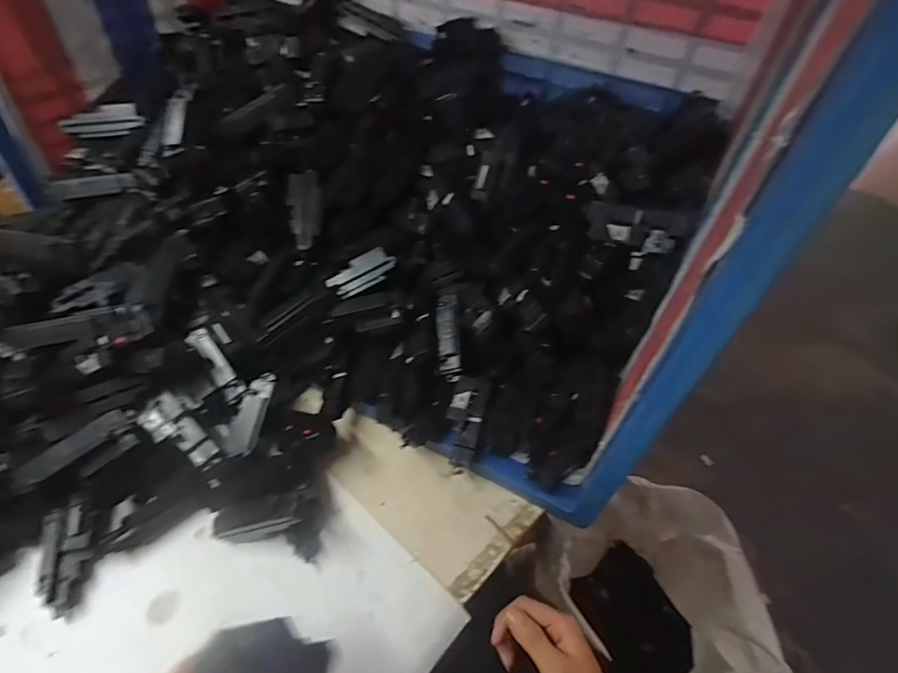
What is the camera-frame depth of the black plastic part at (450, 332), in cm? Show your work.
Edge pixels: (445, 292), (451, 382)
Physical size across the line of sight ~ 10.0 cm
Size in pixels = sqrt((451 - 445)**2 + (382 - 292)**2) = 90 px
Focal length ~ 480 px
Depth = focal length * physical size / size in pixels = 480 * 10.0 / 90 = 53.3 cm
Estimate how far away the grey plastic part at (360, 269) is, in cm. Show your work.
Edge pixels: (332, 289), (393, 256)
Physical size across the line of sight ~ 7.7 cm
Size in pixels = sqrt((393 - 332)**2 + (289 - 256)**2) = 69 px
Depth = focal length * physical size / size in pixels = 480 * 7.7 / 69 = 53.6 cm
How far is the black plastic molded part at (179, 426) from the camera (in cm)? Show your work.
Edge pixels: (149, 400), (211, 465)
Physical size across the line of sight ~ 9.0 cm
Size in pixels = sqrt((211 - 149)**2 + (465 - 400)**2) = 90 px
Depth = focal length * physical size / size in pixels = 480 * 9.0 / 90 = 48.0 cm
